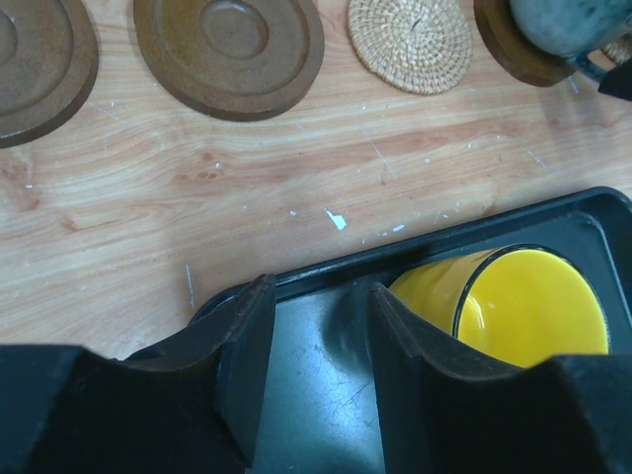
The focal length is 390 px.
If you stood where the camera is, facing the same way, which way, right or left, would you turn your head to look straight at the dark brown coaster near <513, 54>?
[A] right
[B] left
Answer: A
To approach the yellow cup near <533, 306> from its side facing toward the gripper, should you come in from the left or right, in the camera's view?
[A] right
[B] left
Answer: B
